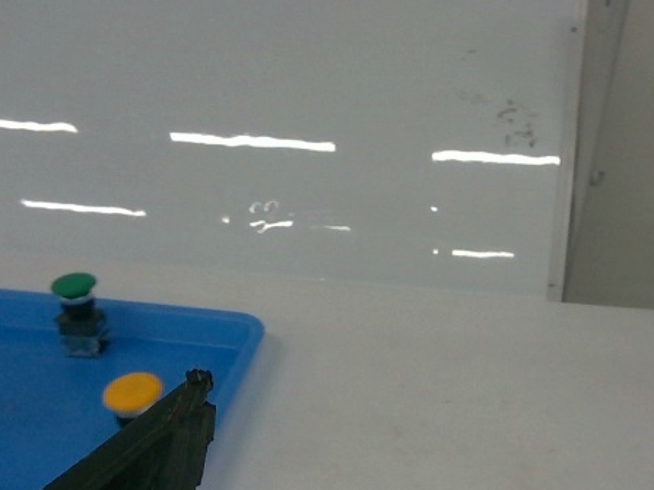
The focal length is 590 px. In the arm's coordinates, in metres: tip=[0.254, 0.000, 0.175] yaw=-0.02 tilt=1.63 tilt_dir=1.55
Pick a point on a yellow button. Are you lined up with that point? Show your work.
Yellow button: at (133, 393)
Going straight down, the gripper lands: below the image
Gap right in the image: about -0.187 m
Gap up in the image: about 0.246 m
Image right, in the arm's axes = (cos(yaw), sin(yaw)) = (cos(-0.02), sin(-0.02)) = (1.000, -0.020)
Image up, in the arm's axes = (-sin(yaw), cos(yaw)) = (0.020, 1.000)
Move = gap right * image right + gap up * image up = -0.187 * (1.000, -0.020) + 0.246 * (0.020, 1.000) = (-0.182, 0.250) m
Target = tip + move = (0.254, 0.000) + (-0.182, 0.250) = (0.072, 0.250) m
Length of the move = sqrt((-0.182)^2 + 0.250^2) = 0.309 m
Lined up (within 0.02 m)? 0.309 >= 0.02, so no
